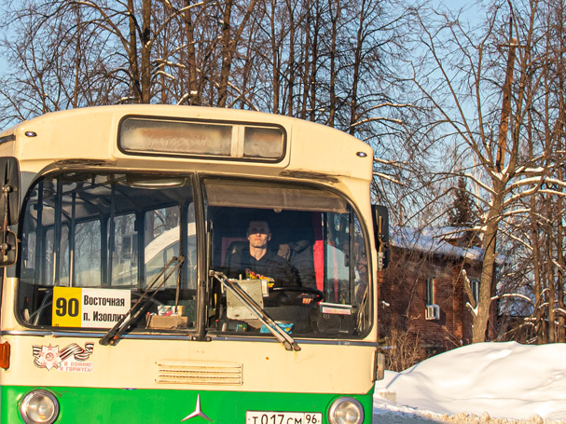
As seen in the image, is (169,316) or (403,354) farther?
(403,354)

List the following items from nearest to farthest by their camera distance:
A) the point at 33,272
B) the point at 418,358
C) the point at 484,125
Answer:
the point at 33,272, the point at 484,125, the point at 418,358

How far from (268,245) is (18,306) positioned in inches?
66.8

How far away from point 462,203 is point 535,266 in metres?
6.44

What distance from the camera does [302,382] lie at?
7629mm

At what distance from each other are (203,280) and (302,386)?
97 cm

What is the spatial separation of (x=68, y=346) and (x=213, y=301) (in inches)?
38.7

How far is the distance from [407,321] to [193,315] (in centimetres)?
4922

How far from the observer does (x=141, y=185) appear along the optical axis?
7.49 meters

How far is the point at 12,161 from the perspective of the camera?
7.17 m

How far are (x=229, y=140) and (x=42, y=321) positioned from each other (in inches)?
70.2

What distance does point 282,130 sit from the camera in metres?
7.96

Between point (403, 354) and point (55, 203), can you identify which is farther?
point (403, 354)

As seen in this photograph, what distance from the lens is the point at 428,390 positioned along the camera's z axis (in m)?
26.0

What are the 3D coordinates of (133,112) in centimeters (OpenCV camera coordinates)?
(-99, -66, 756)

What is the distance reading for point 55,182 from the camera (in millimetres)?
7314

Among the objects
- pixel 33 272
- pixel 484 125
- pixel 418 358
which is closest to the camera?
pixel 33 272

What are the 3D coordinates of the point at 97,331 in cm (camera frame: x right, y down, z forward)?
(-117, 75, 720)

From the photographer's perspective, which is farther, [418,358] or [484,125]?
[418,358]

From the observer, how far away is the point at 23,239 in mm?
7149

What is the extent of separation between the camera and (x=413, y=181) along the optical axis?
1128 inches

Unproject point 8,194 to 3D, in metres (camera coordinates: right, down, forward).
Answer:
(-1.71, -0.11, 7.07)

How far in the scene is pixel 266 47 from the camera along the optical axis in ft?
89.4
